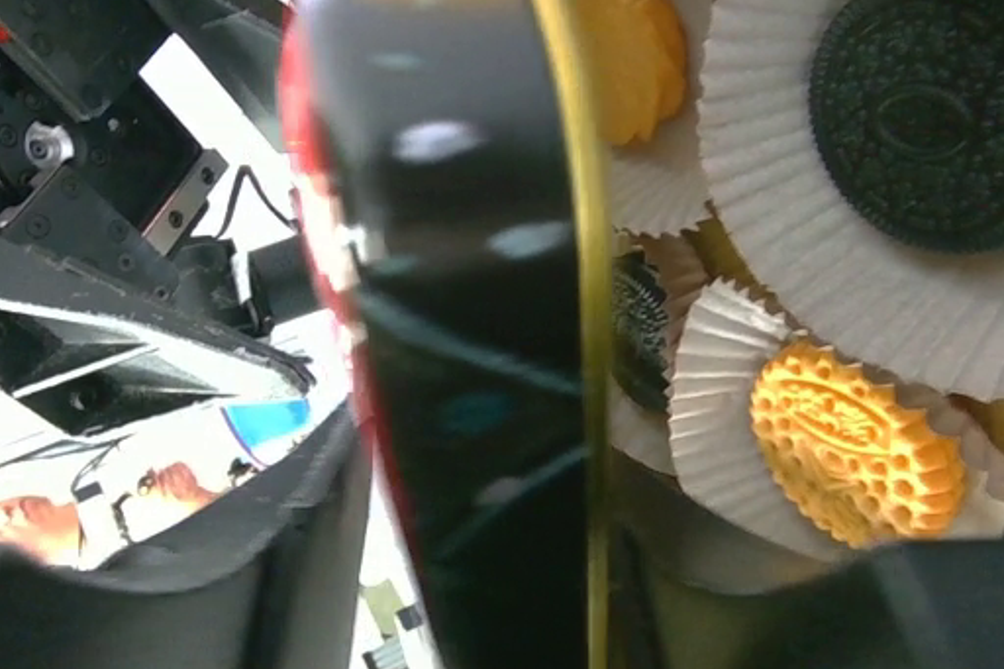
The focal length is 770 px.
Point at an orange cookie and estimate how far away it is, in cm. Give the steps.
Location: (857, 460)
Endpoints: (755, 383), (947, 526)
Apparent span = sqrt((947 - 755)^2 + (526 - 383)^2) = 239 px
True span: about 4.8 cm
Depth = focal length * true span / apparent span = 770 * 4.8 / 239 = 15.5 cm
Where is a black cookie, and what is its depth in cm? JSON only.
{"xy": [946, 97], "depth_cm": 11.7}
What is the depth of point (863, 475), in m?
0.16
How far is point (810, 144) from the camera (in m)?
0.15
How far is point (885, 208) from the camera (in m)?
0.14
